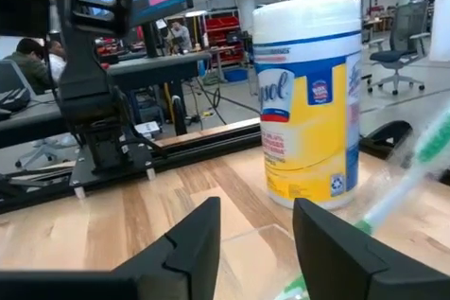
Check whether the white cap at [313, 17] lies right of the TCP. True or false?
True
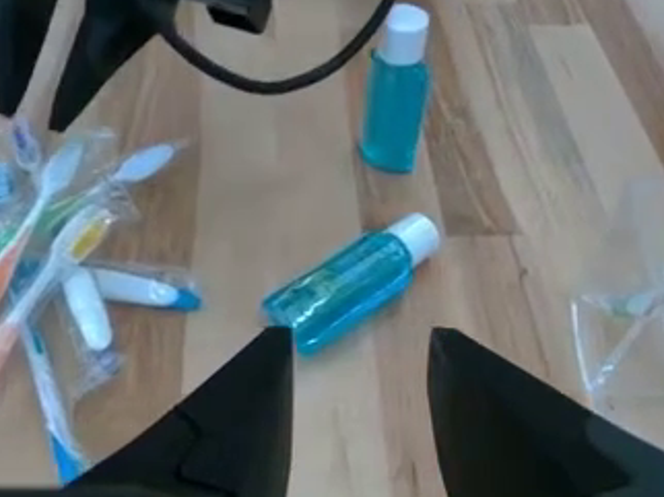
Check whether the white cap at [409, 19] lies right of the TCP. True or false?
True
